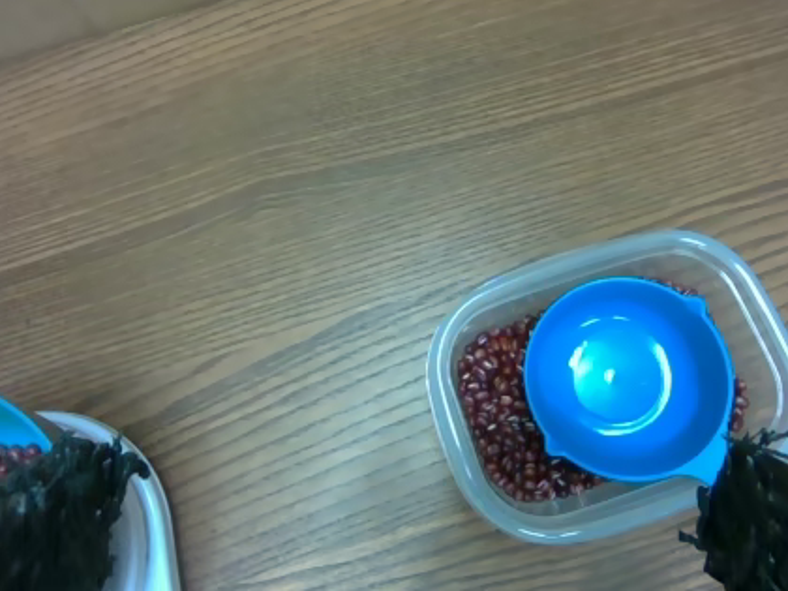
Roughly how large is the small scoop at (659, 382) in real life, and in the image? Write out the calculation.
Actual span ≈ 8.9 cm
Endpoints: (524, 368), (734, 391)
Span in pixels = √((734 − 524)² + (391 − 368)²) = 211 px
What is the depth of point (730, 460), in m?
0.092
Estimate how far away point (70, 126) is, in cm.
41.1
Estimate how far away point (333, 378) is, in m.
0.347
